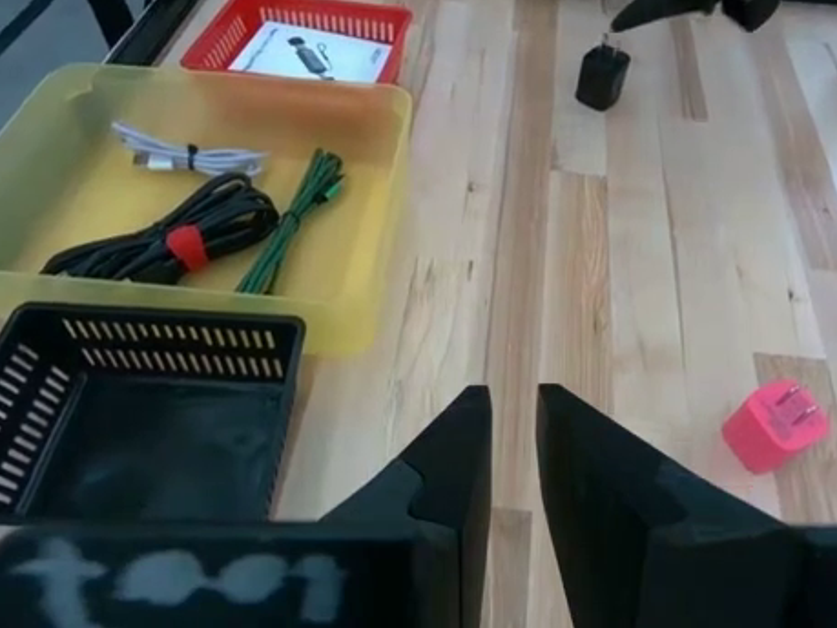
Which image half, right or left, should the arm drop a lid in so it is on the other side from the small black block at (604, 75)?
Left
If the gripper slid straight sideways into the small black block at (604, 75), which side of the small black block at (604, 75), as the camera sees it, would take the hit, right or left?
Left
